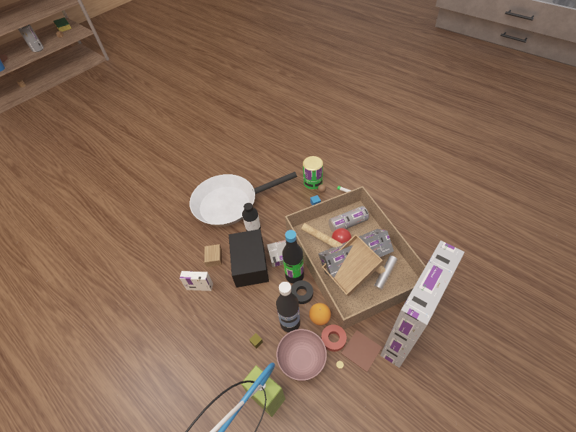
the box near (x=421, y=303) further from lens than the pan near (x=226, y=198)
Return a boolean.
False
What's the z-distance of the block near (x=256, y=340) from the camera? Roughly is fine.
102 centimetres
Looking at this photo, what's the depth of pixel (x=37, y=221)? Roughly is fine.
137 centimetres
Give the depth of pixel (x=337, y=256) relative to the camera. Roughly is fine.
110 centimetres
